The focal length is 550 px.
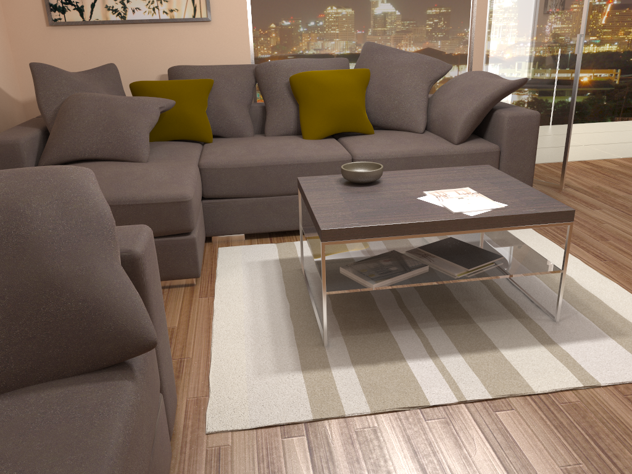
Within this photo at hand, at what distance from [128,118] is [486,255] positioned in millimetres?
2286

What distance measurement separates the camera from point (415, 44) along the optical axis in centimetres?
484

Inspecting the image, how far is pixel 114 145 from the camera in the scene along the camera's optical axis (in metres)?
3.35

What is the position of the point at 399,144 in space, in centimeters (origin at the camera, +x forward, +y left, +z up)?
(374, -57, 64)

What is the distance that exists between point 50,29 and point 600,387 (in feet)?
14.8

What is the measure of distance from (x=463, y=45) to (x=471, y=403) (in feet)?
12.4

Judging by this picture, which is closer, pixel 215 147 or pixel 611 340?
pixel 611 340

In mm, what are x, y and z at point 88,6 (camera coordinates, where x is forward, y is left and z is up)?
(4323, 1796, 1821)

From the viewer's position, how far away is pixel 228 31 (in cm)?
455

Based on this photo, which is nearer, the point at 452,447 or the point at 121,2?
the point at 452,447

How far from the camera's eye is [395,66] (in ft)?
13.5

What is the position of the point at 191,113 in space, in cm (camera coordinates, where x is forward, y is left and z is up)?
(401, 92, 90)

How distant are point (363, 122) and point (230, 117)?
101 cm

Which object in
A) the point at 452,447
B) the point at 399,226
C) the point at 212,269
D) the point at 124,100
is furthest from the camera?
the point at 124,100

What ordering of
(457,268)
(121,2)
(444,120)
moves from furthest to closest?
(121,2)
(444,120)
(457,268)

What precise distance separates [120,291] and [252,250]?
6.96ft

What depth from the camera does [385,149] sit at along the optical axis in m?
3.65

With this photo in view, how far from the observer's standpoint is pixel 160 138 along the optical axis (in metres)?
4.01

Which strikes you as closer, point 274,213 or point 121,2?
point 274,213

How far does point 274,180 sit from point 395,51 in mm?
1553

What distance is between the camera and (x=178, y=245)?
2.94 metres

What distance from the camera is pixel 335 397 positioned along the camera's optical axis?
2091mm

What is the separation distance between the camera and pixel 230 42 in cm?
458
